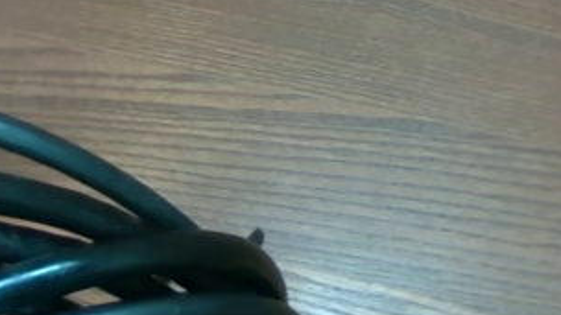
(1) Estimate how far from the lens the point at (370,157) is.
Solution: approx. 0.40 m
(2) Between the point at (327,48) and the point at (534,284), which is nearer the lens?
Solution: the point at (534,284)
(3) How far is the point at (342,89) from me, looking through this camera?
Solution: approx. 0.42 m
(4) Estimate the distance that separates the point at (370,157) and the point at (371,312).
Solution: approx. 0.10 m
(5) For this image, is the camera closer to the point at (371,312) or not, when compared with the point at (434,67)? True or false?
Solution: true
